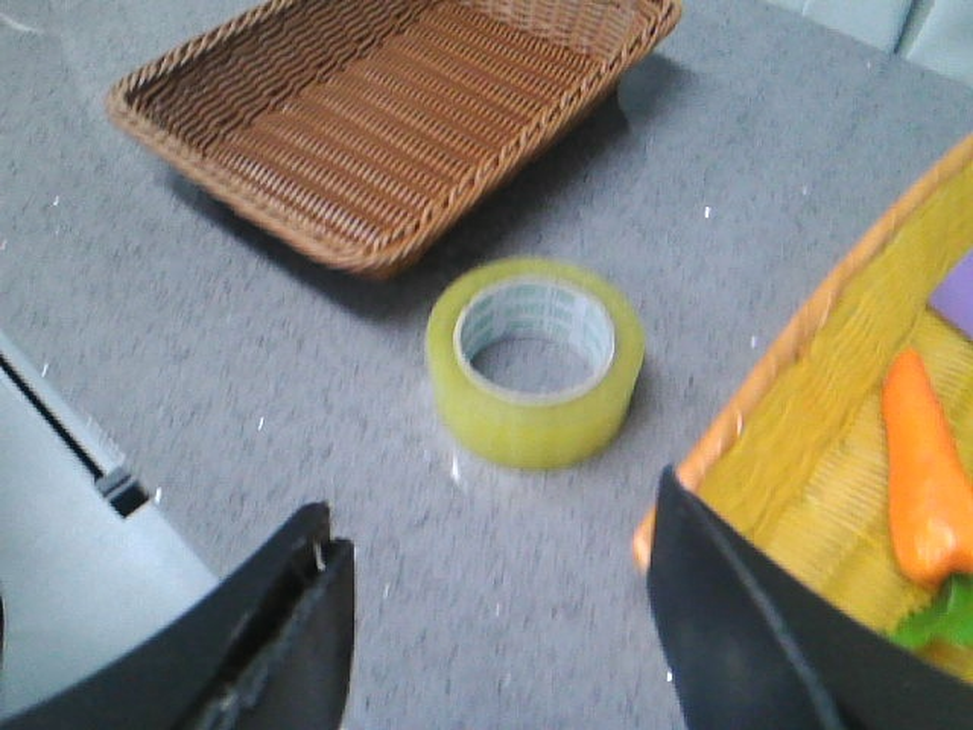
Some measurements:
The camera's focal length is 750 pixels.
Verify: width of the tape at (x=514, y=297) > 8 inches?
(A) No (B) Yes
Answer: A
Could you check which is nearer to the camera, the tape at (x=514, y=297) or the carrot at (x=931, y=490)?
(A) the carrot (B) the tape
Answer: A
